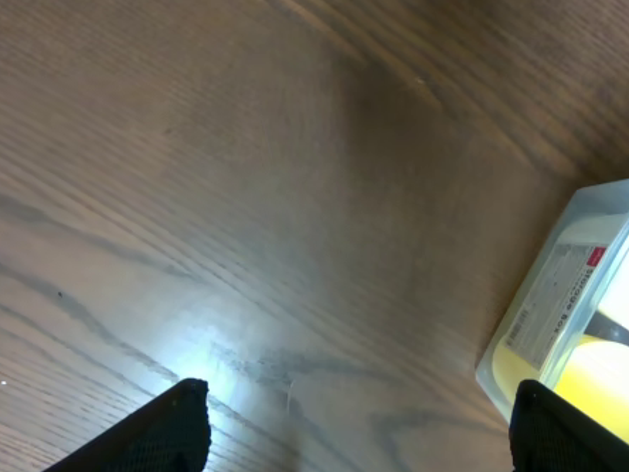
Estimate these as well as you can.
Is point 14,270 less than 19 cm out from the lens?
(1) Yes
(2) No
(2)

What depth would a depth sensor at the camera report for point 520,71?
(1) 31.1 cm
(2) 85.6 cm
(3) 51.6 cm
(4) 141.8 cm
(1)

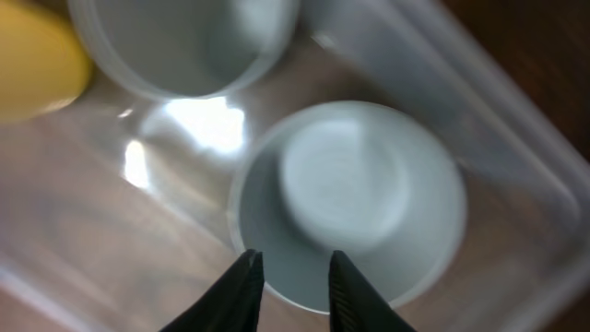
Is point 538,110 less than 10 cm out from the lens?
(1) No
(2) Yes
(1)

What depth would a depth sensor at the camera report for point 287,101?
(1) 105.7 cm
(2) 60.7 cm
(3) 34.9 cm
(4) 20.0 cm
(4)

